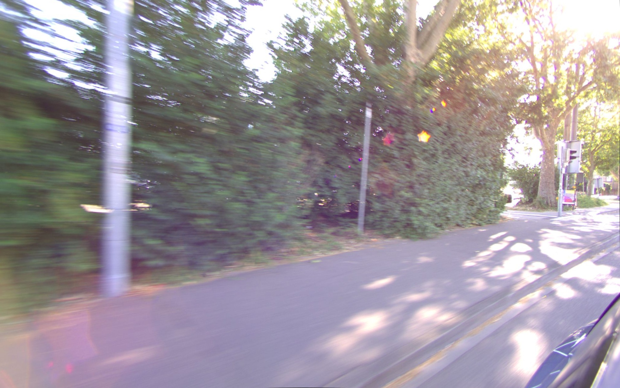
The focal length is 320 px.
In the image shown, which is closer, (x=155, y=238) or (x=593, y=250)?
(x=155, y=238)

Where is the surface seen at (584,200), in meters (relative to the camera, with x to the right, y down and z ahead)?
(22.42, 0.83, 25.74)

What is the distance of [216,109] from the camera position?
14.6ft

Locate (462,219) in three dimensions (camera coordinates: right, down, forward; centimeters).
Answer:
(478, 86, 978)

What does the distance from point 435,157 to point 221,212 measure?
5.97 m

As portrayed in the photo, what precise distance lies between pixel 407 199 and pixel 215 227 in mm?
5015

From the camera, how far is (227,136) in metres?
4.79

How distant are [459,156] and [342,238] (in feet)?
15.2

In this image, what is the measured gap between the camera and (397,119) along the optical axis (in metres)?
7.74

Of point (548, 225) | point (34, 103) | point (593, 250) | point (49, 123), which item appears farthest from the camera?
point (548, 225)

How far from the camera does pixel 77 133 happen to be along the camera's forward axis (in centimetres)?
406

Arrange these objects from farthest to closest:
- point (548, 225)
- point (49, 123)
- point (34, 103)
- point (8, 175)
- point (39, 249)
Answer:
1. point (548, 225)
2. point (34, 103)
3. point (49, 123)
4. point (39, 249)
5. point (8, 175)

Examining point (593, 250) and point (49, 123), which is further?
point (593, 250)

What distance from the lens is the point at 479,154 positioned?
1017cm

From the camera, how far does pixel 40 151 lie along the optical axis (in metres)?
3.76

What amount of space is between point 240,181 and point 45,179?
2.34 metres

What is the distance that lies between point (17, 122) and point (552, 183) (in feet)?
79.8

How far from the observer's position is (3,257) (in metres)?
3.36

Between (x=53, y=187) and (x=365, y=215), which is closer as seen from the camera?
(x=53, y=187)

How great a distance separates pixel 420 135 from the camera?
8124mm

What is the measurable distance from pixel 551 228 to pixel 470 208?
2335 mm

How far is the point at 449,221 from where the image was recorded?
941 cm

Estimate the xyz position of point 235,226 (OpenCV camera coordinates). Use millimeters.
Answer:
(-1042, 510, 4745)
